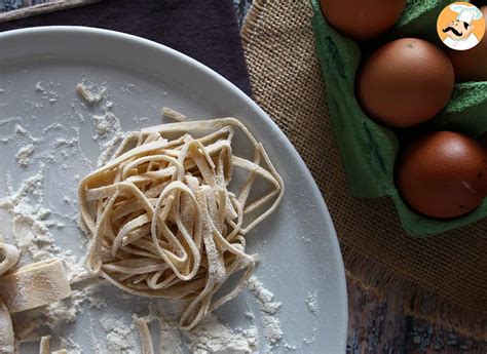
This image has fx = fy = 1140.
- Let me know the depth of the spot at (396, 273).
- 58.5 cm.
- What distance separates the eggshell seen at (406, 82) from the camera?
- 51.1 cm, roughly.
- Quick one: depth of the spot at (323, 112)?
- Close to 58.2 cm.
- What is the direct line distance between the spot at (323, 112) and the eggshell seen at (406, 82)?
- I'd say 7.9 cm.
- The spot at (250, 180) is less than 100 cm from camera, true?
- yep
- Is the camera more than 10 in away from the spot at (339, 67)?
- yep
